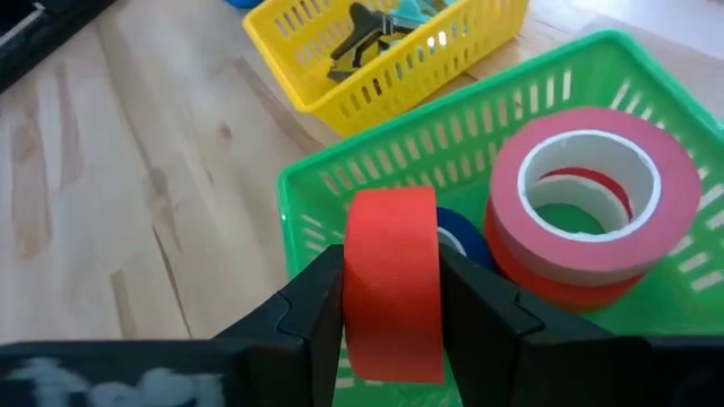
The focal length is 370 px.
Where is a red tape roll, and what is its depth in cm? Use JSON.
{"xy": [390, 288], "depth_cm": 8.9}
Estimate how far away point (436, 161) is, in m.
0.175
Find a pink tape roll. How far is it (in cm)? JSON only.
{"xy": [594, 139], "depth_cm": 12.2}
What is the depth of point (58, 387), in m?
0.036
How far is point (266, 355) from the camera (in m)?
0.041
